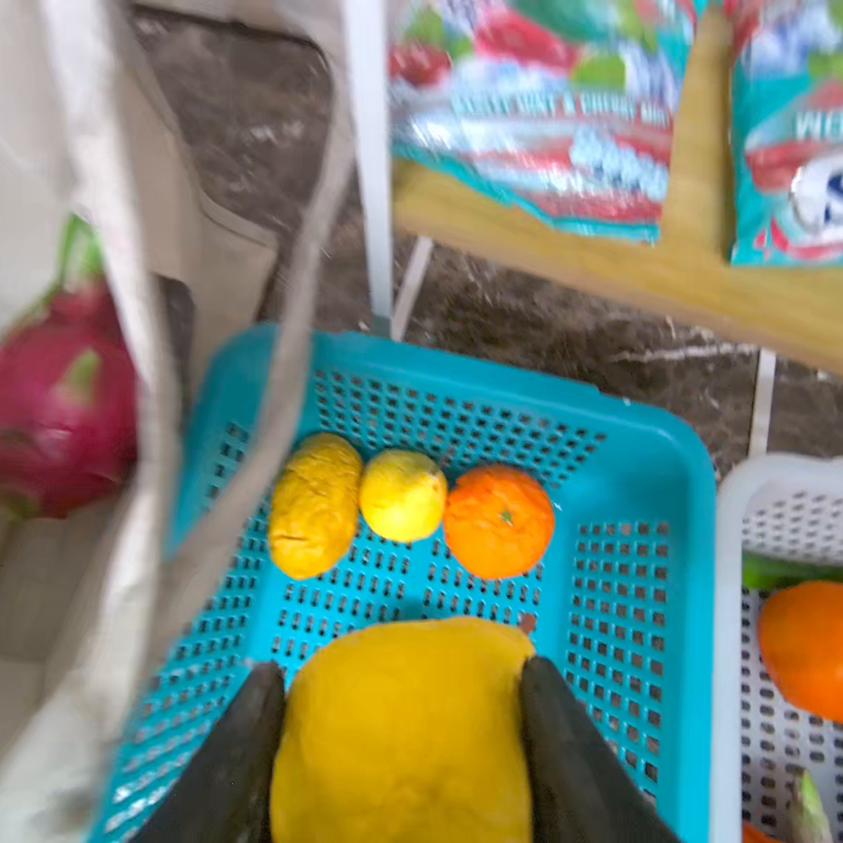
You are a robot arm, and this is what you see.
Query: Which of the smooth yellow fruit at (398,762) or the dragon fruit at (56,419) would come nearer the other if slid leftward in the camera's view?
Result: The smooth yellow fruit.
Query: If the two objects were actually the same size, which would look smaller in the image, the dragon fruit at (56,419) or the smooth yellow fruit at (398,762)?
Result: The dragon fruit.
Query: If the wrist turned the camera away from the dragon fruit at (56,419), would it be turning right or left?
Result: Right.
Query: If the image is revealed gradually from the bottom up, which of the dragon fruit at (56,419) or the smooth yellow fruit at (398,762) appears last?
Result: The dragon fruit.
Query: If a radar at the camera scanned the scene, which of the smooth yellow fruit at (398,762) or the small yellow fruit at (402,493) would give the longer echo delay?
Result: The small yellow fruit.
